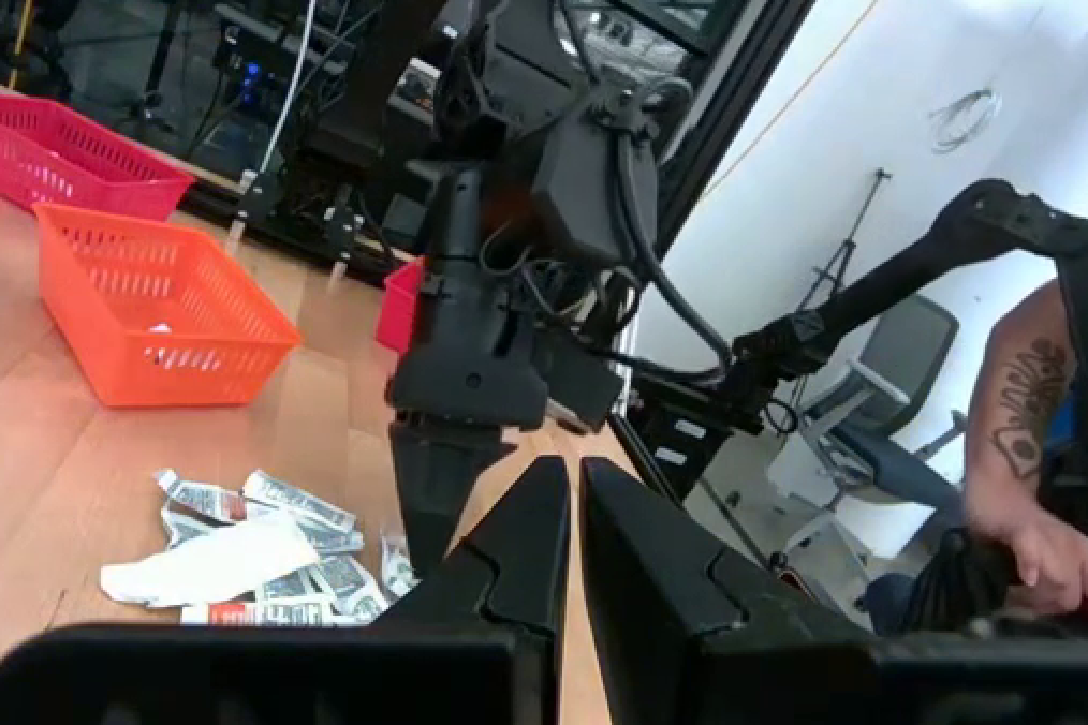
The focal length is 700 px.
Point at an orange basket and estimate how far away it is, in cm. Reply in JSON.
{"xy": [181, 337], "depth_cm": 37.4}
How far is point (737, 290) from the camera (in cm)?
272.3
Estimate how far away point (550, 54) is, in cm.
38.1
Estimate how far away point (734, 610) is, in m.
0.060
